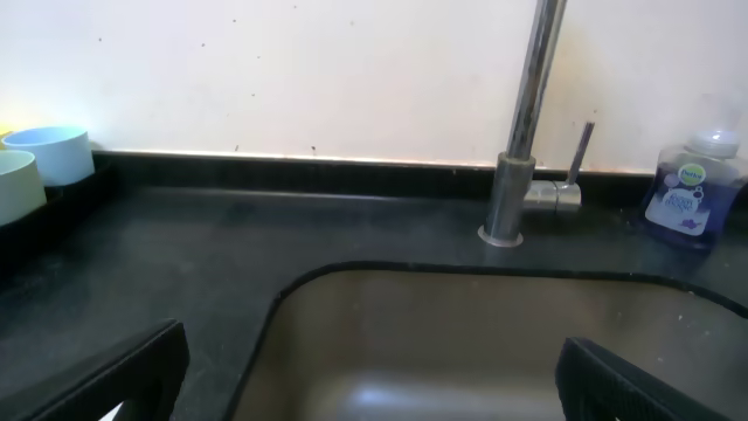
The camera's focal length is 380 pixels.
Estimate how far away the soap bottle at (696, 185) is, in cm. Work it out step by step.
Actual size ≈ 12.4 cm
Edge pixels: (677, 243), (716, 130)
Size in pixels = √((716 − 677)² + (243 − 130)²) = 120 px
Distance = focal length × actual size ÷ size in pixels = 380 × 12.4 ÷ 120 = 39.3 cm
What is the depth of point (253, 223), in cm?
43.4
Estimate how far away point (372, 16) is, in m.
0.41
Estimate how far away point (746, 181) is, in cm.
38.7
